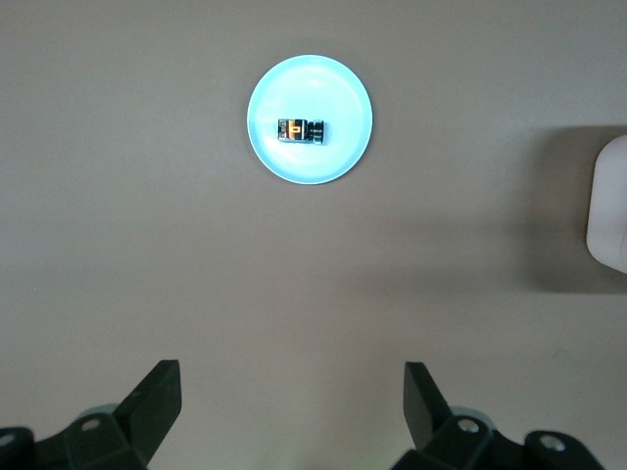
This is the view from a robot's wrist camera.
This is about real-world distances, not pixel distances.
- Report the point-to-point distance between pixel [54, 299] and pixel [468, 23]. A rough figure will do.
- Approx. 31in
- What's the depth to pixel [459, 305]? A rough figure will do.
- Approx. 24in
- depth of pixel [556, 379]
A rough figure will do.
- Approx. 25in
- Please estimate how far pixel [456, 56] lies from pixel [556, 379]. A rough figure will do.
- Approx. 21in
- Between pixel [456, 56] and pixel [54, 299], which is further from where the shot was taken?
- Pixel [54, 299]
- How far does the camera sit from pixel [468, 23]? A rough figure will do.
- Approx. 21in
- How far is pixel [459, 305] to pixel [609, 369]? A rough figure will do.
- Approx. 11in
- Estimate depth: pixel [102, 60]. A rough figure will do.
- Approx. 23in
